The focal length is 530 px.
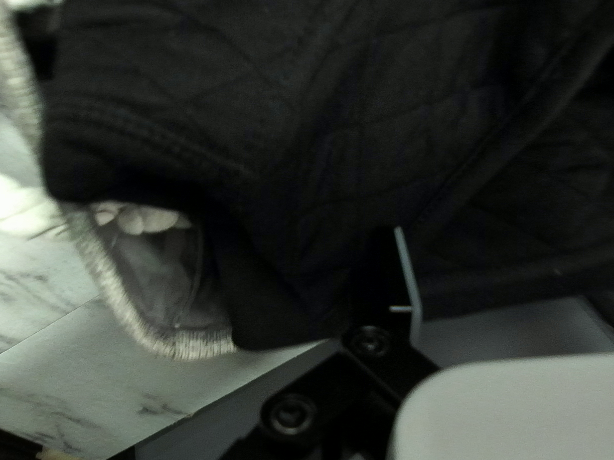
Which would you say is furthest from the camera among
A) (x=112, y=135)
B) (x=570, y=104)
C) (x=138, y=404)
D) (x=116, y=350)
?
(x=138, y=404)

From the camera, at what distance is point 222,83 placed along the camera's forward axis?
12.1 centimetres

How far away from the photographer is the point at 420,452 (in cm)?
6.8

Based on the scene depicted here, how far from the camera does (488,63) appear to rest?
13.7 centimetres

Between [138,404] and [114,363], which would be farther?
[138,404]

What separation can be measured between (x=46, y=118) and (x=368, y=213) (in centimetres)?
8.3

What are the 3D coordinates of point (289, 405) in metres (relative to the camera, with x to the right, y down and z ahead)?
(-0.003, 0.032, 0.096)

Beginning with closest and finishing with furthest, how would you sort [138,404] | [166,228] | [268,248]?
[268,248] < [166,228] < [138,404]

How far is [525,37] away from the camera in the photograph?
0.431ft

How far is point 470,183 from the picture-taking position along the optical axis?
5.88 inches

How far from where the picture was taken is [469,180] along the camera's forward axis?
149 mm

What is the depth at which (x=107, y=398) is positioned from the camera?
39.4 centimetres

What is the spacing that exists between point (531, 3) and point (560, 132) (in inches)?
2.15

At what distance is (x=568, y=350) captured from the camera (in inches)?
14.65

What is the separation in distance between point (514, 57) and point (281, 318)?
4.21 inches

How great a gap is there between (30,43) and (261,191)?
0.206ft

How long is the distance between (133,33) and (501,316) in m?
0.359

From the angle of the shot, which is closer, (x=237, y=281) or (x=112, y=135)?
(x=112, y=135)

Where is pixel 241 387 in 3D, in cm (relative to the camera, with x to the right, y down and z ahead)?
(-5.4, 13.1, 43.9)

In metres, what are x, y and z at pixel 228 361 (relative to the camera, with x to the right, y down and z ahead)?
(-0.060, 0.101, 0.406)

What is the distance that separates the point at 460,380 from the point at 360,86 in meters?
0.083

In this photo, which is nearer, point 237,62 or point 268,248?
point 237,62

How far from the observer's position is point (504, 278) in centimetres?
17.9
